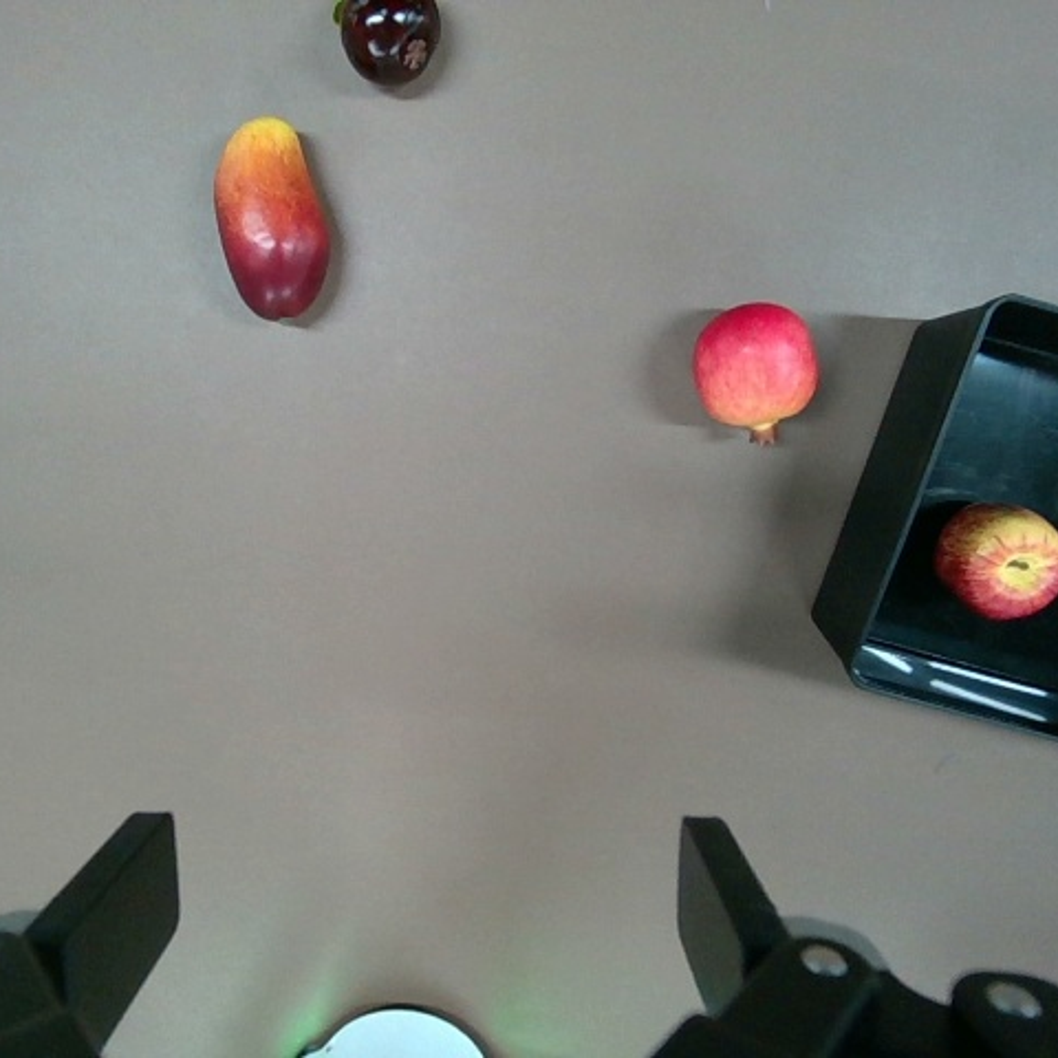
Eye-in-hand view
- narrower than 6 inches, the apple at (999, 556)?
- Yes
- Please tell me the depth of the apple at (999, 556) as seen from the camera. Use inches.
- 21.1 inches
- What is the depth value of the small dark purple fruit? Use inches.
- 19.7 inches
